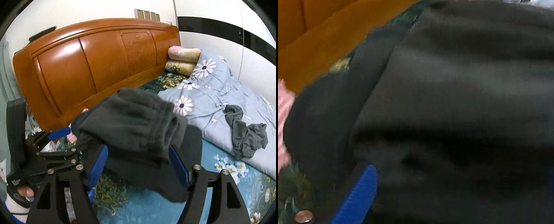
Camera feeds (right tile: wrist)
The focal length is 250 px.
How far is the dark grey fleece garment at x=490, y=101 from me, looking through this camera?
6.0 in

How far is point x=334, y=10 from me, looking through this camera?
20.8 in

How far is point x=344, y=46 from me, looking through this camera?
24.0 in

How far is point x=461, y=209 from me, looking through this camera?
7.4 in

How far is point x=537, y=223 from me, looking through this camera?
7.1 in

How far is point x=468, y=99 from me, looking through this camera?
6.1 in

